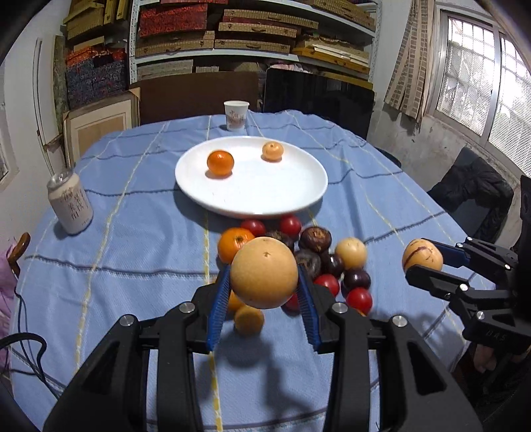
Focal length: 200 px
> Quick one: the large tan round fruit seen at (264, 272) narrower than 2 cm?
No.
> If a person carried the large tan round fruit seen at (264, 272) to the white plate seen at (299, 196), would they be moving it farther from the camera or closer to the camera?
farther
> Compared with the paper cup, is the white plate seen at (299, 196) closer to the camera or farther from it?
closer
> Answer up or down. In the frame, which way is the white plate seen at (299, 196) from the paper cup?
down
> To put the white plate seen at (299, 196) at the large tan round fruit seen at (264, 272), which way in the frame must it move? Answer with up or down.
down
